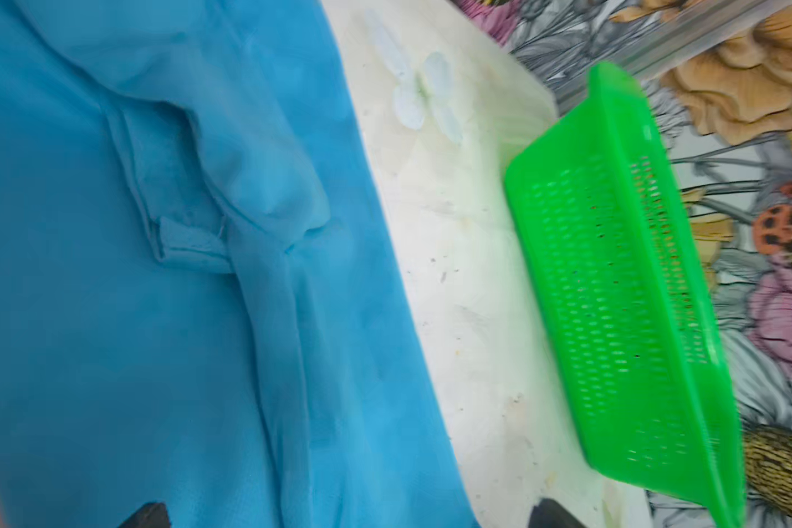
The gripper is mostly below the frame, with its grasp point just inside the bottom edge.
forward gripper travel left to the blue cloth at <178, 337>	5.7 cm.
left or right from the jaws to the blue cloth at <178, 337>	Left.
